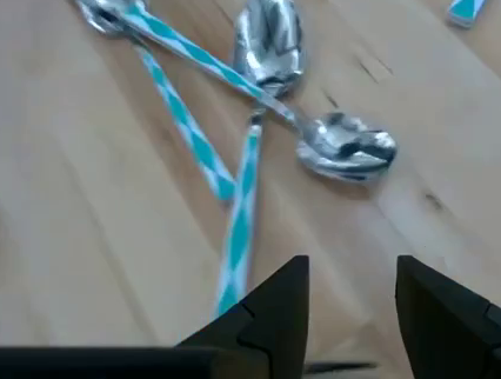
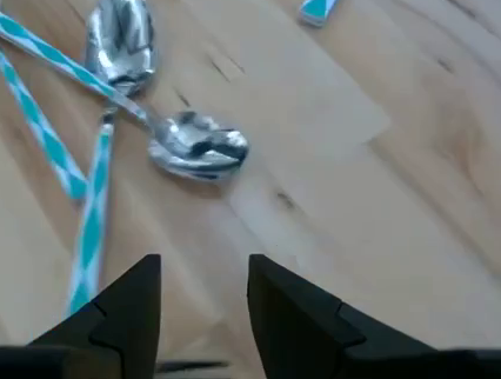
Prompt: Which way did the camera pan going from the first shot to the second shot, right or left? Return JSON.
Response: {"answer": "right"}

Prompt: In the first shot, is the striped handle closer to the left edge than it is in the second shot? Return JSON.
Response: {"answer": "no"}

